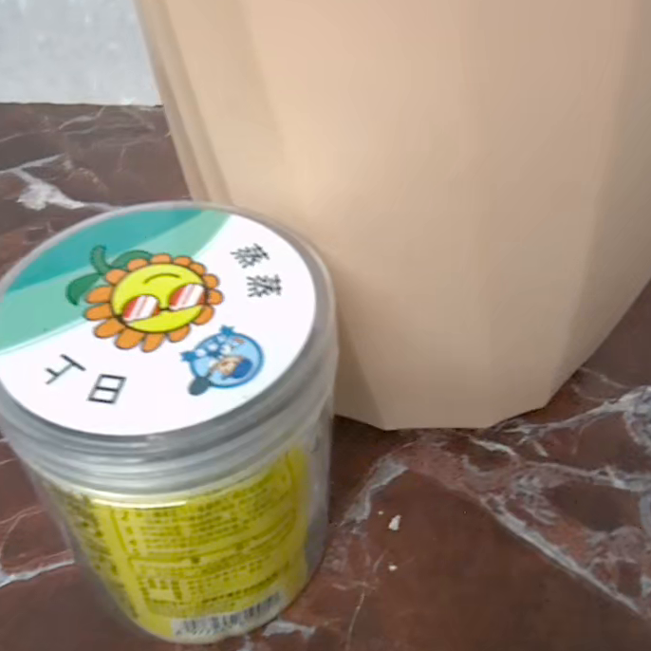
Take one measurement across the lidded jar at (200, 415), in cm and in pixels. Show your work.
Real size ≈ 11.4 cm
Opposite edges: (87, 220), (303, 590)
Size in pixels = √((303 - 87)² + (590 - 220)²) = 428 px
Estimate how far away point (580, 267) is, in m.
0.166
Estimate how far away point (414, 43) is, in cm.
12.4
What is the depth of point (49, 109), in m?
0.410
